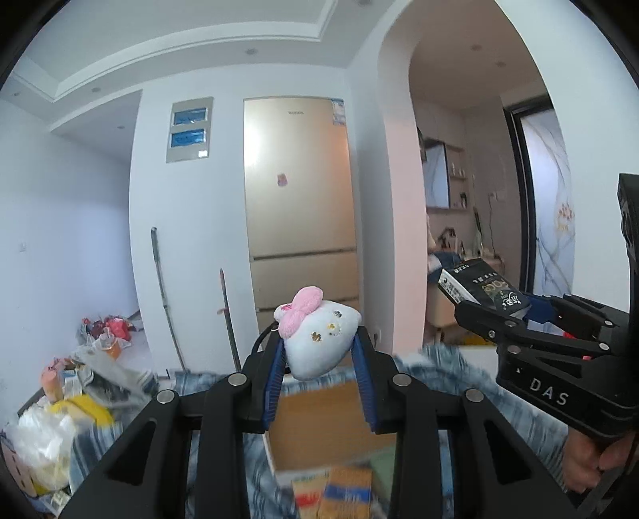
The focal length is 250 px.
From this vantage point, how far off is the open cardboard box at pixel column 320, row 423? Tell me briefly. Maybe 37 cm.
Out of the pink bow at pixel column 306, row 301 and point column 167, row 181, which is closer in? Tell me briefly. Looks like the pink bow at pixel column 306, row 301.
Tell me which of point column 209, row 464 and point column 335, row 298 sits nearer to the lens. Tell me briefly. Going with point column 209, row 464.
What's the range from the camera to point column 485, row 325? Tell me briefly. Close to 12 cm.
How far does the camera sit from point column 133, row 377? Tell me briefly. I'd say 40 cm.
Point column 322, row 223 is how far from the camera? Tell me briefly. About 115 cm.
Say how far the open cardboard box at pixel column 320, row 423 is from point column 322, row 223. Tell me briefly. I get 92 cm.
the depth at point column 271, row 236? Tell me briefly. 111 cm from the camera.
